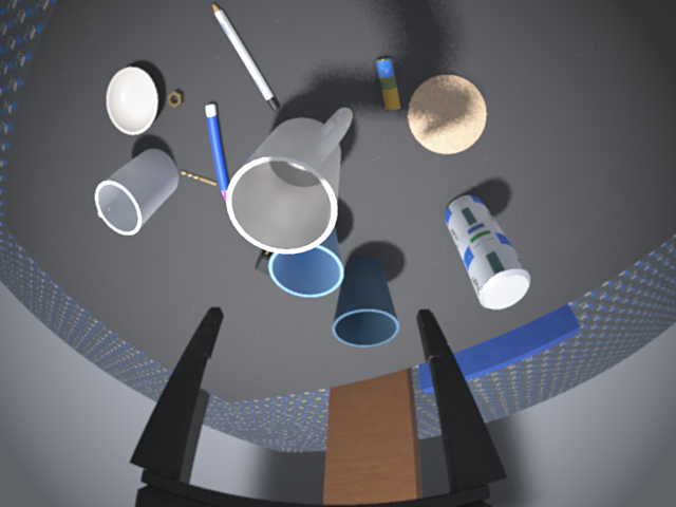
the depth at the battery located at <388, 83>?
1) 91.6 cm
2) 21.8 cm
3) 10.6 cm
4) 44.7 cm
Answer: 2
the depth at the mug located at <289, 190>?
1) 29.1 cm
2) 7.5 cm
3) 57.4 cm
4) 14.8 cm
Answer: 1
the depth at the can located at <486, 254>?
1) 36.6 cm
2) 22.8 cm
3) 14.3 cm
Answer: 2
